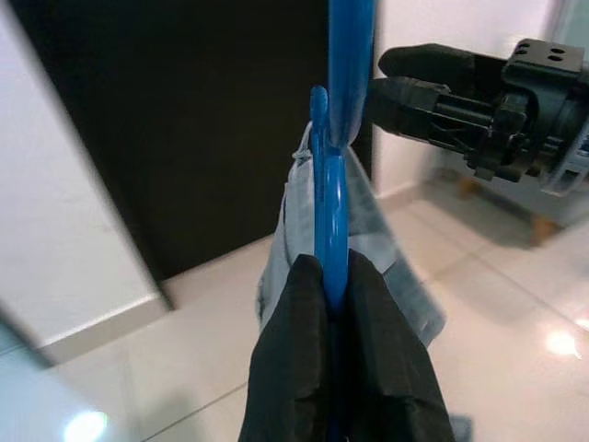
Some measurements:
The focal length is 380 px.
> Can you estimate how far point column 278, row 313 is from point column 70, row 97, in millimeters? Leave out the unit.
914
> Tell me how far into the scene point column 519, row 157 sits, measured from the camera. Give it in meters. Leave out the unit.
0.176
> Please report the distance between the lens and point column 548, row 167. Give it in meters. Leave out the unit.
0.174
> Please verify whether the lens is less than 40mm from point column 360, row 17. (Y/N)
N.
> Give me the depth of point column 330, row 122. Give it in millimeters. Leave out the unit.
88
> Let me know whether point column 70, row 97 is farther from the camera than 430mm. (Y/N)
Y.
